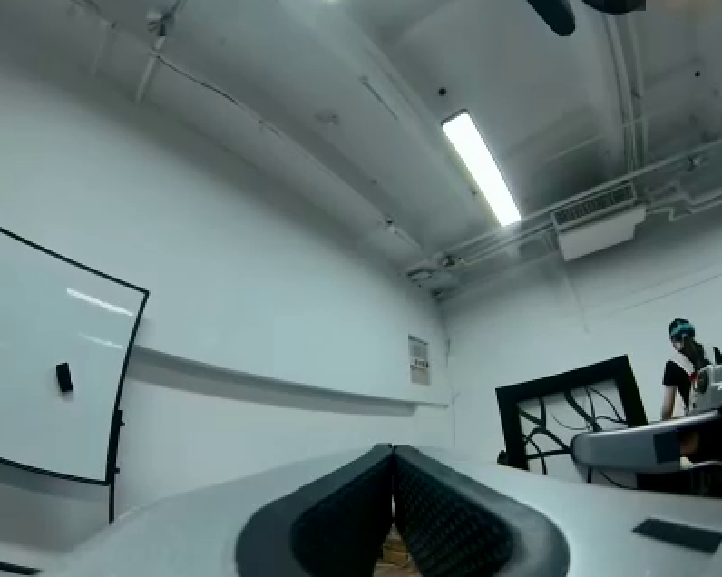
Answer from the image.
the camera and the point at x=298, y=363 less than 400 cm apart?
Yes.
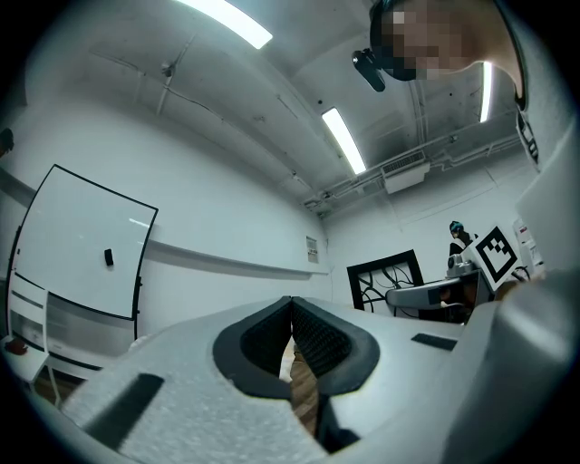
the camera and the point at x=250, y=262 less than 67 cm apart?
No.
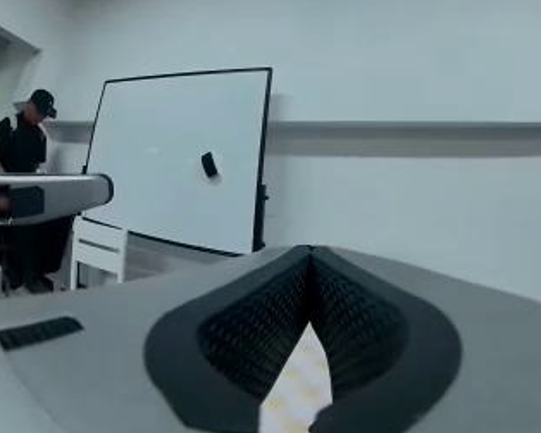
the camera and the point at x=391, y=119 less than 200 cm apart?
Yes.
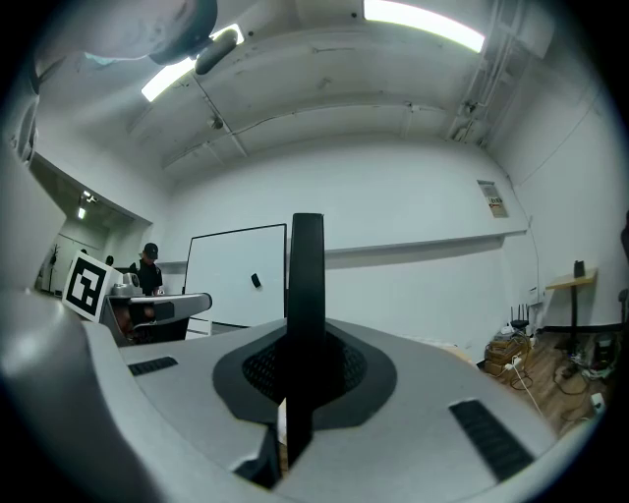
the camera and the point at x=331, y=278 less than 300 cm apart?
Yes.
